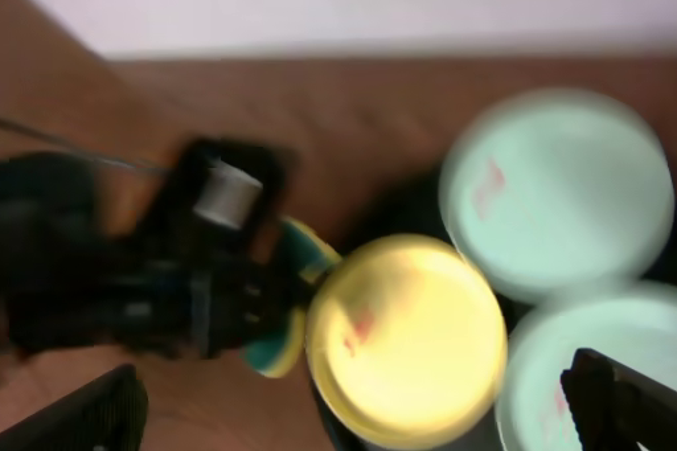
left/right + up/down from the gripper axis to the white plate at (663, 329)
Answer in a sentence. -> In the gripper frame, pointing the fingers straight at the white plate at (663, 329) calls for a shift of 24 cm right and 12 cm down.
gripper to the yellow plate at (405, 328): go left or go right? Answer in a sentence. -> Measured against the claw, the yellow plate at (405, 328) lies right.
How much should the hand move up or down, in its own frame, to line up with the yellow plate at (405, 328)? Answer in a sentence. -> For the arm to point straight at the yellow plate at (405, 328), its up/down shift in gripper coordinates is 18 cm down.
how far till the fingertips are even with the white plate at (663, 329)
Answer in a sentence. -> The white plate at (663, 329) lies ahead of the gripper tips, along the gripper axis, by 19 cm.
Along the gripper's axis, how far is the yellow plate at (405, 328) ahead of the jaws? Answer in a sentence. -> The approach-axis offset between the TCP and the yellow plate at (405, 328) is 26 cm.
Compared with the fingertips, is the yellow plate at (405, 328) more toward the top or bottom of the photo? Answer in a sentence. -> The yellow plate at (405, 328) is nearer the top of the photo than the fingertips.
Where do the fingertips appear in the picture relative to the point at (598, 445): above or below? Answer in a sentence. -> The fingertips appear above the point at (598, 445) in the picture.
